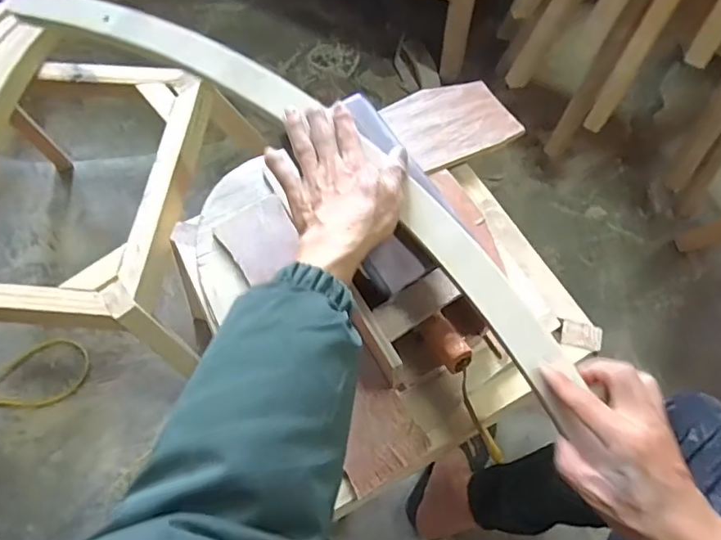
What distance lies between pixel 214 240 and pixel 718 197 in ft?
3.916

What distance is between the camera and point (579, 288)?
3.746 feet

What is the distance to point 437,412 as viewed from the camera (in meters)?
0.628

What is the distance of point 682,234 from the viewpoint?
3.844 feet

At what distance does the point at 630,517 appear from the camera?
370 mm

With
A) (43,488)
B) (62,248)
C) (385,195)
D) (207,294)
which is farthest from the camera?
(62,248)

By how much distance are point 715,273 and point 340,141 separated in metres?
1.042

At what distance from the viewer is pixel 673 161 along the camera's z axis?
1211mm

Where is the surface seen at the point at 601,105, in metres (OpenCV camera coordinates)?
(0.472, -0.321, 0.991)

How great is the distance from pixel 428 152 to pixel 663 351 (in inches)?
27.00

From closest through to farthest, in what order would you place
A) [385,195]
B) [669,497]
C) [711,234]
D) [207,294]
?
[669,497] → [385,195] → [207,294] → [711,234]

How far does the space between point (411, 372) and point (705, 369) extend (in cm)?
67.1

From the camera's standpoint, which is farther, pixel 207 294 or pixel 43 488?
pixel 43 488

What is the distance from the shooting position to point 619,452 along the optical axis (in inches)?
14.82

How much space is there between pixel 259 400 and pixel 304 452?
0.134ft

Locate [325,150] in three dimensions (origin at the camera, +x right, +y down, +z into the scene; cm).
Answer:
(-3.3, -11.5, 49.8)

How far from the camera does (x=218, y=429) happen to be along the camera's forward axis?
288 millimetres

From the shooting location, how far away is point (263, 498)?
0.953 ft

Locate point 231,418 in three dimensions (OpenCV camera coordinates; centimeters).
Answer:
(-7.1, 8.1, 29.1)

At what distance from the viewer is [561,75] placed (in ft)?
3.903

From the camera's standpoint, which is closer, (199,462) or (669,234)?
(199,462)

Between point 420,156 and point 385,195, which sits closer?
point 385,195

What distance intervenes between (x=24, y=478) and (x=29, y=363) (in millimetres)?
229
